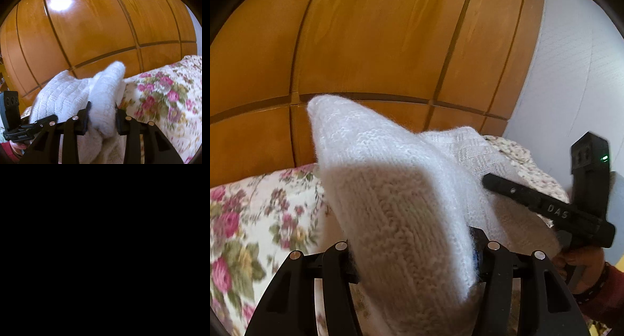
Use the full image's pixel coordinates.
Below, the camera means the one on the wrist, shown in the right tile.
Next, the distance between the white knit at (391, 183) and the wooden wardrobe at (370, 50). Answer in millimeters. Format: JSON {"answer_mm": 327}
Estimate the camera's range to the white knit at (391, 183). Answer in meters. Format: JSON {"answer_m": 0.084}
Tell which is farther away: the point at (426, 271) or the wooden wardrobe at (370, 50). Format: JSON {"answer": "wooden wardrobe at (370, 50)"}
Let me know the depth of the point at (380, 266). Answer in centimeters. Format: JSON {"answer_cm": 6.5}
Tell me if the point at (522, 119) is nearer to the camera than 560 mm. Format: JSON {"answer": false}
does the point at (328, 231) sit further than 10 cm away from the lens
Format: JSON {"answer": true}
